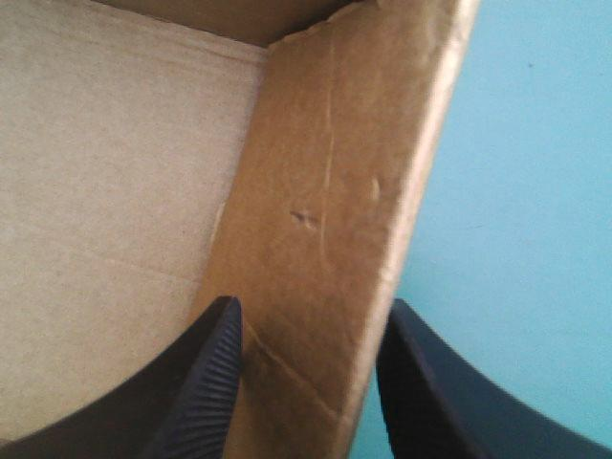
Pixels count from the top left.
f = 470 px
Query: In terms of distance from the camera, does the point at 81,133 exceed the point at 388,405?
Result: Yes
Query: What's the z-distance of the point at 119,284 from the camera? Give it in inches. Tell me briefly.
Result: It's 7.4 in away.
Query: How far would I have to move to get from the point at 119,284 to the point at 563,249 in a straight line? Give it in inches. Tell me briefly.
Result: approx 6.9 in
